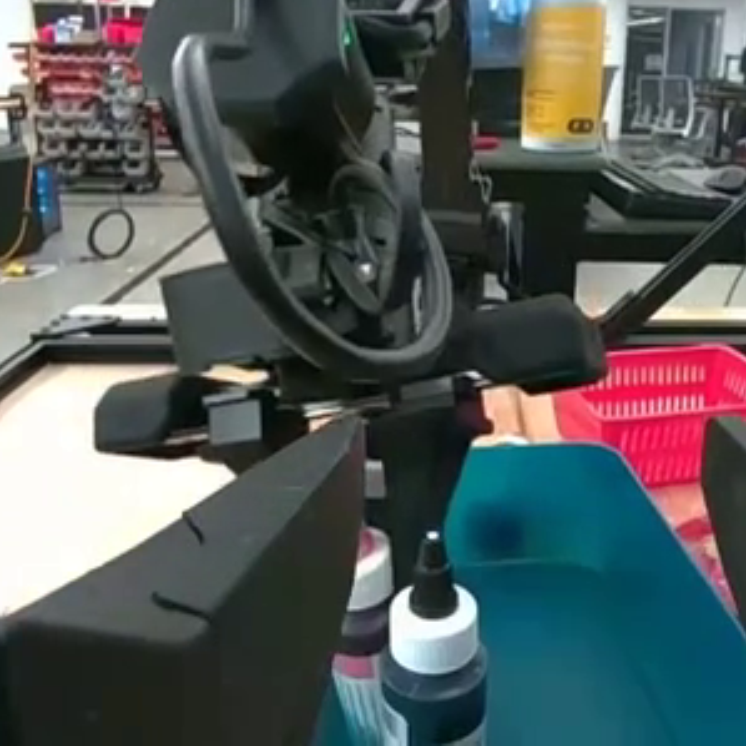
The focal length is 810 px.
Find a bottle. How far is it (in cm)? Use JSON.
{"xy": [430, 662], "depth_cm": 23.6}
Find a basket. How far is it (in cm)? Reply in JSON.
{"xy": [679, 385], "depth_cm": 61.7}
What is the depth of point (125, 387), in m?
0.309
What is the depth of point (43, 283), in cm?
385.1
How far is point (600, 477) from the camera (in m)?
0.425
